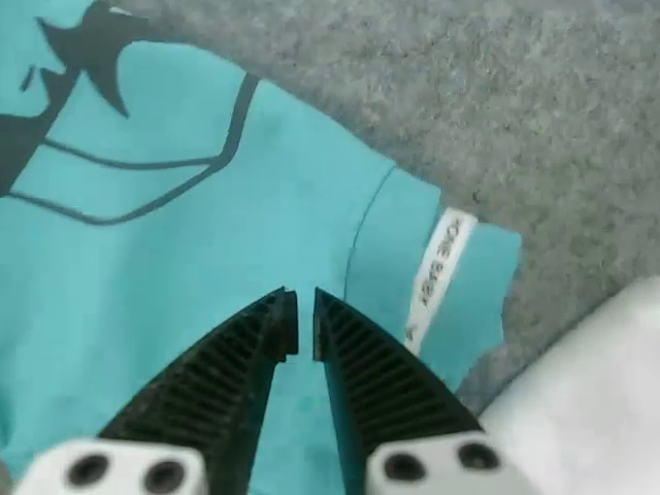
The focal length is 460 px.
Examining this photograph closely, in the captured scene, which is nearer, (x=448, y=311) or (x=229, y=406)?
(x=229, y=406)

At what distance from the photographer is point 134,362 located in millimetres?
166

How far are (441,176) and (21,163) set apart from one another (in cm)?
14.3

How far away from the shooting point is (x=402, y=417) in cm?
8.8

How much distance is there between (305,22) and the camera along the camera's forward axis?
0.15 meters

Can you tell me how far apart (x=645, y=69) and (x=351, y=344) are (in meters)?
0.14

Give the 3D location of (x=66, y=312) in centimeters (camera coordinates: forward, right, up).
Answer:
(16.4, -9.5, -2.3)

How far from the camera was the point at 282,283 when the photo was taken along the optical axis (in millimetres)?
166

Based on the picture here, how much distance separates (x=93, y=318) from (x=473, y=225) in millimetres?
138

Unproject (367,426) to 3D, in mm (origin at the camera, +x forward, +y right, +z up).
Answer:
(86, 5, -33)

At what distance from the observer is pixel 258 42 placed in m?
0.15

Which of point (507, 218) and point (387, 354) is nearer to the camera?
point (387, 354)

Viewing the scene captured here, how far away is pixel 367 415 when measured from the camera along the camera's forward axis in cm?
8.9

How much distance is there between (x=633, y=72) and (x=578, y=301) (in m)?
0.08

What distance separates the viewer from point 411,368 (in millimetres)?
102

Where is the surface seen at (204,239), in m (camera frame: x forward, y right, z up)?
(0.164, -0.047, 0.003)

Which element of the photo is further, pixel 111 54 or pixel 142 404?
pixel 111 54

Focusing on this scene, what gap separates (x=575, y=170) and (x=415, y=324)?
0.08 m

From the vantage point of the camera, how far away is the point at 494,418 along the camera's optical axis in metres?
0.18

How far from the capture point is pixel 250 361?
0.10 meters

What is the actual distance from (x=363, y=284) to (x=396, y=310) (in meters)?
0.02
